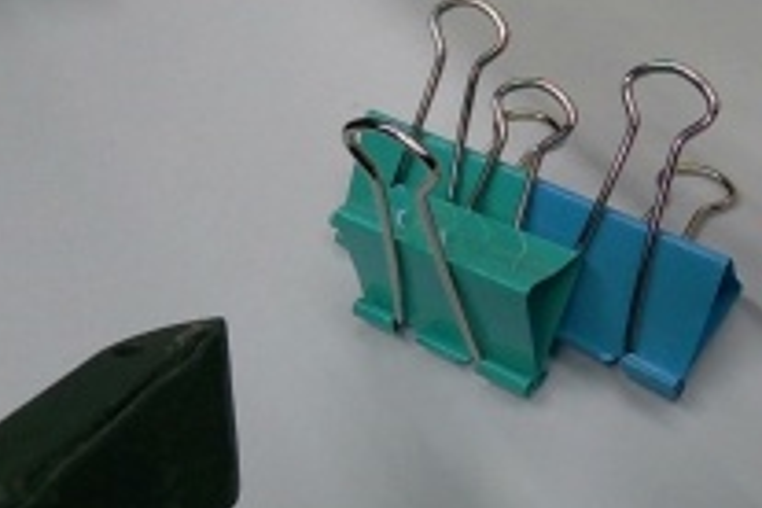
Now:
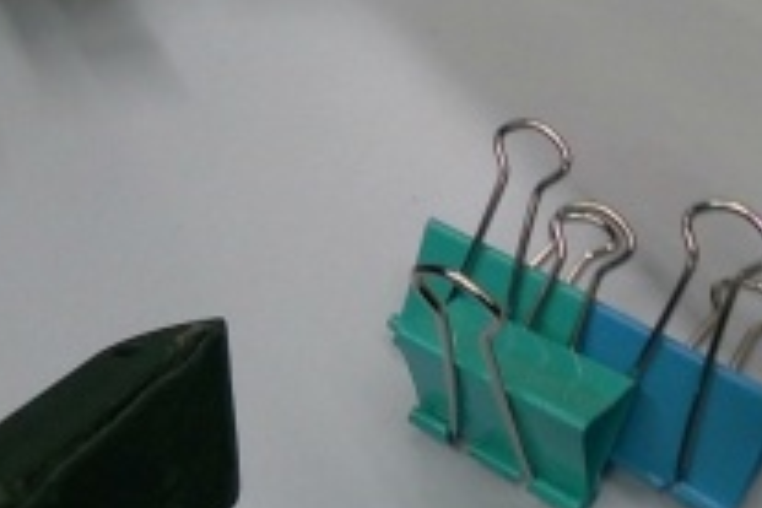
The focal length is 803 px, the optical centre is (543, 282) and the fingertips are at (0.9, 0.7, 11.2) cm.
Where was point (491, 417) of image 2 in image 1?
[437, 300]
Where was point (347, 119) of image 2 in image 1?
[282, 28]
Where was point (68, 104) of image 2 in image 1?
out of view
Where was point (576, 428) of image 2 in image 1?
[519, 293]
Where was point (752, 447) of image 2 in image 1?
[700, 313]
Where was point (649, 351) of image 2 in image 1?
[593, 223]
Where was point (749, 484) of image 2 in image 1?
[697, 352]
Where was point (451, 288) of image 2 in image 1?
[392, 161]
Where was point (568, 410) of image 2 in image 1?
[512, 278]
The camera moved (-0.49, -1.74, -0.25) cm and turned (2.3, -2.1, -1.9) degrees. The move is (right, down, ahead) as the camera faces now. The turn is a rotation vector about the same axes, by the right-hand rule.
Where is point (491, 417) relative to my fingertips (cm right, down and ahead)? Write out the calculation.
Same point in image 1: (437, 300)
Lens distortion: small
With the camera's turn undone = (437, 300) rotated by (-2.3, 2.1, 1.9) degrees = (466, 329)
Disparity in y = 329 − 417 = -88 px
Pixels from centre = 329 − 282 = 47 px
Depth = (focal length × move down − pixels from centre × move ahead) ÷ disparity = (803 × (-1.74) − 47 × (-0.25)) ÷ (-88) = (-1397.22 − (-11.75)) ÷ (-88) = -1385.47 ÷ (-88) = 15.7 cm
Right of the camera = (x − centre x) × depth ÷ focal length = (491 − 543) × 15.7 ÷ 803 = -1.0 cm
Down from the camera = (y − centre y) × depth ÷ focal length = (417 − 282) × 15.7 ÷ 803 = 2.6 cm
Offset = (right, down, depth) − fingertips = (-1.0, 2.6, 15.7) − (0.9, 0.7, 11.2) = (-1.9, 1.9, 4.5) cm
Between the fingers? no
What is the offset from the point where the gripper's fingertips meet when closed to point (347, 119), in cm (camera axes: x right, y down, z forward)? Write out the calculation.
Same point in image 1: (282, 28)
Lens distortion: small
With the camera's turn undone = (282, 28) rotated by (-2.3, 2.1, 1.9) degrees = (325, 58)
Disparity in y = 58 − 119 = -61 px
Pixels from centre = 58 − 282 = -224 px
Depth = (focal length × move down − pixels from centre × move ahead) ÷ disparity = (803 × (-1.74) − (-224) × (-0.25)) ÷ (-61) = (-1397.22 − 56) ÷ (-61) = -1453.22 ÷ (-61) = 23.8 cm
Right of the camera = (x − centre x) × depth ÷ focal length = (347 − 543) × 23.8 ÷ 803 = -5.8 cm
Down from the camera = (y − centre y) × depth ÷ focal length = (119 − 282) × 23.8 ÷ 803 = -4.8 cm
Offset = (right, down, depth) − fingertips = (-5.8, -4.8, 23.8) − (0.9, 0.7, 11.2) = (-6.7, -5.5, 12.6) cm
Between the fingers? no
